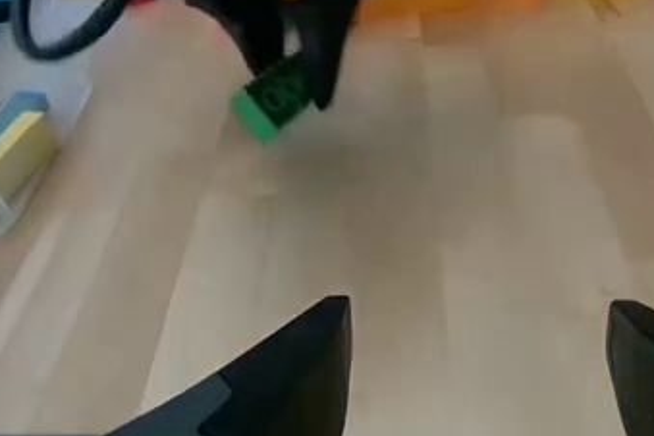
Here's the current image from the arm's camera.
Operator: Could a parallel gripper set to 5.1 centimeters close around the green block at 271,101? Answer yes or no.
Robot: Yes
